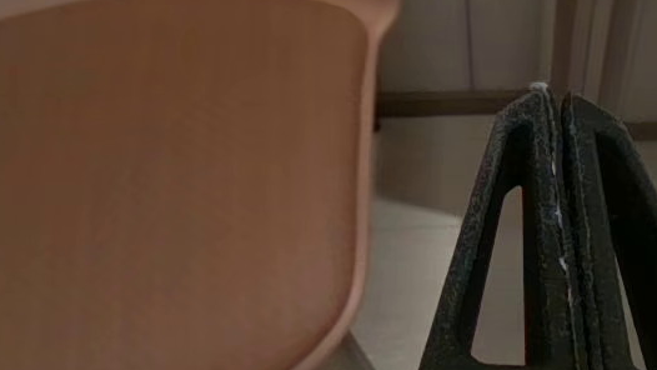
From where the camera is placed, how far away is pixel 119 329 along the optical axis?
56.3cm

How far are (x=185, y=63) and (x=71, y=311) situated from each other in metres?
0.203

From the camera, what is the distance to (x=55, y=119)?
0.657m

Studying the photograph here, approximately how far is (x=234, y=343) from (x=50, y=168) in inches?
7.97

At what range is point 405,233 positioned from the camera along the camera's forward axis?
115.1cm

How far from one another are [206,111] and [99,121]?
0.082 m

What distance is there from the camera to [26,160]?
0.644 meters

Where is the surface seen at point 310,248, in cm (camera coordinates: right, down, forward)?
(-0.9, 4.2, 56.0)

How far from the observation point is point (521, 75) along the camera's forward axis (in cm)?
116.3

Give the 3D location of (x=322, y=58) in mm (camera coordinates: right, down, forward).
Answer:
(-2, -97, 634)

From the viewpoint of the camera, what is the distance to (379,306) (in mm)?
1103

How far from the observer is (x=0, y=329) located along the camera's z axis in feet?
1.910

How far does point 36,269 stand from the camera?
59.7 centimetres

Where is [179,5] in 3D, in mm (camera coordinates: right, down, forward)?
(-116, -145, 686)

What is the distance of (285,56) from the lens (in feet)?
2.103

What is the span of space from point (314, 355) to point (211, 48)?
264mm

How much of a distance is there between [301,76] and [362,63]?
50 mm
